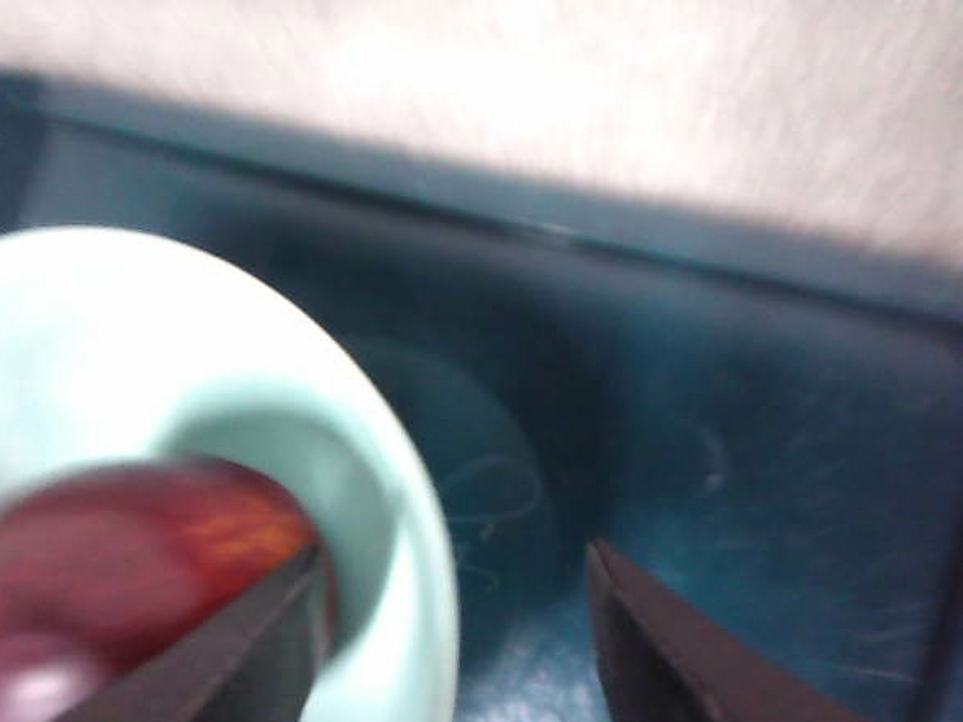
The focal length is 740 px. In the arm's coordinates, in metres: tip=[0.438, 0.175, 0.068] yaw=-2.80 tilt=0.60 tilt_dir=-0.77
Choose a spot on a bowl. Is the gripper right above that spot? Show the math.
Bowl: pixel (81, 344)
Going straight down, the gripper lands at: (496, 557)
Offset right in the picture ≈ -0.072 m
Offset up in the picture ≈ 0.039 m
Picture right, in the arm's axes = (cos(yaw), sin(yaw)) = (cos(-2.80), sin(-2.80)) = (-0.942, -0.335)
Picture up, in the arm's axes = (-sin(yaw), cos(yaw)) = (0.335, -0.942)
Move = offset right × picture right + offset up × picture up = -0.072 × (-0.942, -0.335) + 0.039 × (0.335, -0.942) = (0.081, -0.013) m
Goal = tip + move = (0.438, 0.175) + (0.081, -0.013) = (0.519, 0.162) m
Length of the move = √(0.081² + (-0.013)²) = 0.082 m
Lined up (within 0.02 m)? 0.082 ≥ 0.02, so no
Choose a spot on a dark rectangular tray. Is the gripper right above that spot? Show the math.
Dark rectangular tray: pixel (731, 416)
Going straight down, the gripper lands at: (496, 557)
Offset right in the picture ≈ 0.046 m
Offset up in the picture ≈ 0.028 m
Picture right, in the arm's axes = (cos(yaw), sin(yaw)) = (cos(-2.80), sin(-2.80)) = (-0.942, -0.335)
Picture up, in the arm's axes = (-sin(yaw), cos(yaw)) = (0.335, -0.942)
Move = offset right × picture right + offset up × picture up = 0.046 × (-0.942, -0.335) + 0.028 × (0.335, -0.942) = (-0.034, -0.042) m
Goal = tip + move = (0.438, 0.175) + (-0.034, -0.042) = (0.404, 0.133) m
Length of the move = √((-0.034)² + (-0.042)²) = 0.054 m
Lined up (within 0.02 m)? 0.054 ≥ 0.02, so no
